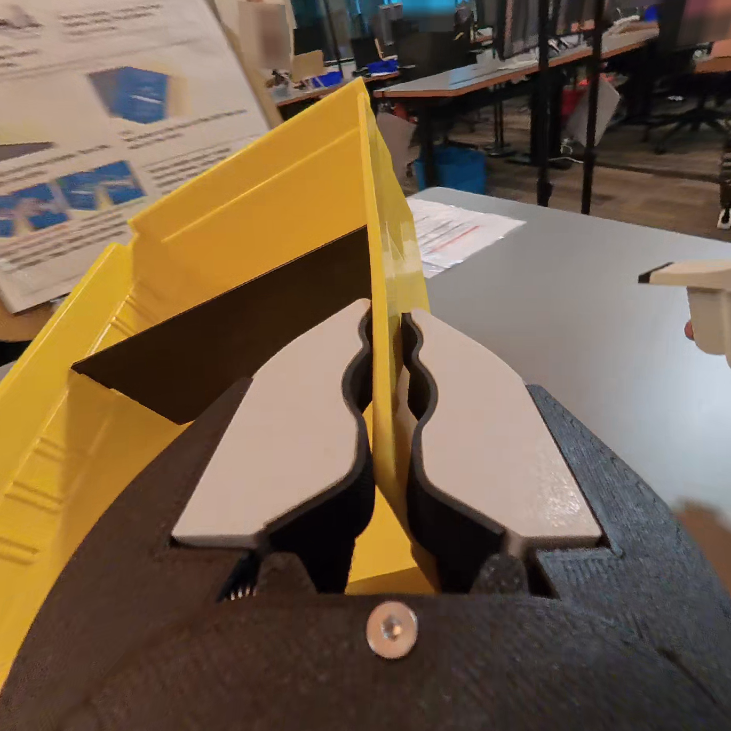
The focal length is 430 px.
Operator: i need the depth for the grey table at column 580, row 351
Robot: 15.8 in
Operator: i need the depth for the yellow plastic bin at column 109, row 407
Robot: 10.4 in
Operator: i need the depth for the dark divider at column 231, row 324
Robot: 9.3 in
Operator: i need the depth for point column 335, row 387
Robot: 3.7 in
